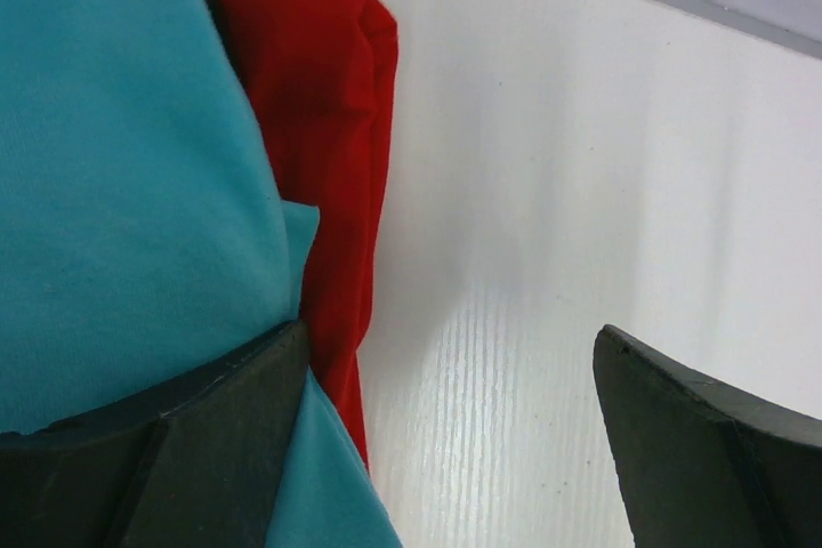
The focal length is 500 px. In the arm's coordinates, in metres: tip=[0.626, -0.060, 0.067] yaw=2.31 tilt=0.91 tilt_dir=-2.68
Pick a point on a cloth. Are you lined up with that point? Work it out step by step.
Cloth: pixel (133, 240)
Spot straight below the gripper: (410, 324)
Offset right in the picture ≈ -0.078 m
Offset up in the picture ≈ 0.026 m
Picture right, in the arm's axes = (cos(yaw), sin(yaw)) = (cos(2.31), sin(2.31)) = (-0.674, 0.739)
Picture up, in the arm's axes = (-sin(yaw), cos(yaw)) = (-0.739, -0.674)
Move = offset right · picture right + offset up · picture up = -0.078 · (-0.674, 0.739) + 0.026 · (-0.739, -0.674) = (0.033, -0.075) m
New position = tip + move = (0.626, -0.060) + (0.033, -0.075) = (0.659, -0.135) m
Length of the move = √(0.033² + (-0.075)²) = 0.082 m
Lined up (within 0.02 m)? 0.082 ≥ 0.02, so no
